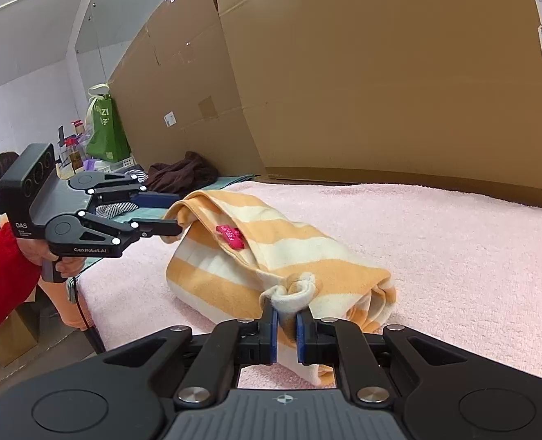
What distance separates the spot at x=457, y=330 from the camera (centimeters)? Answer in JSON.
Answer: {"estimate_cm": 18.1}
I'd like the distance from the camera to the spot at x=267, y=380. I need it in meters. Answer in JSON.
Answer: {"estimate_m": 0.173}
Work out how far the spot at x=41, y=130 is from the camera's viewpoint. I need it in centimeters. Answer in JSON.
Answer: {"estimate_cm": 178.7}
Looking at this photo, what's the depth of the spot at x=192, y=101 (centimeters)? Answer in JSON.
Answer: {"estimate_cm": 72.6}
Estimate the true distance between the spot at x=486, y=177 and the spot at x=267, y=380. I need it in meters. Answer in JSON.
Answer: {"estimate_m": 0.364}
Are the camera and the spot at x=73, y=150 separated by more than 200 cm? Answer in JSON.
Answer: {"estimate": false}
